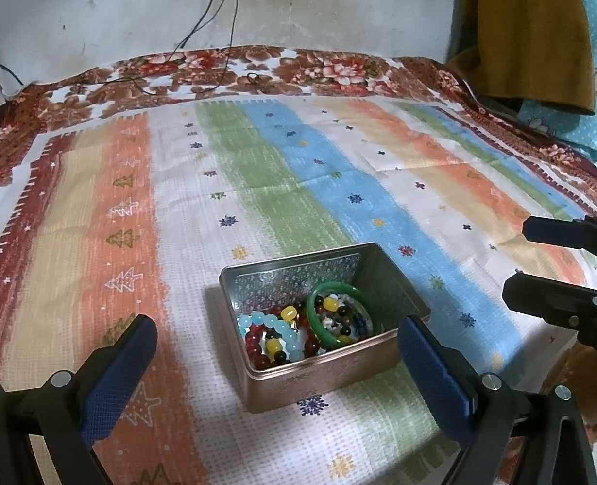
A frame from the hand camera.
Please report the distance between the lens and pixel (379, 66). A rough figure will do. Answer: 40 in.
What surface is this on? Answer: It is a surface covered with a multicolored striped cloth over a floral fabric.
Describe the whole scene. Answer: An open metal tin holding colorful beaded items and a green ring-shaped piece sits on a striped cloth decorated with trees and snowflakes. Dark gripper jaws reach in from the lower left and right, with more black gripper parts at the right edge. Behind the striped cloth are a reddish floral fabric, some dark wires and a pale wall, with brown and teal fabric at the upper right.
18 in: is pixel (471, 52) farther than that from the camera? Answer: Yep.
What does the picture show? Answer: A gripper is positioned around an open metal tin of colorful beaded items on a striped cloth.
What's the depth to pixel (361, 204)? A rough figure will do. Answer: 17 in.
Could you check if the striped cloth at (282, 187) is closer to the camera than 27 in? Answer: Yep.
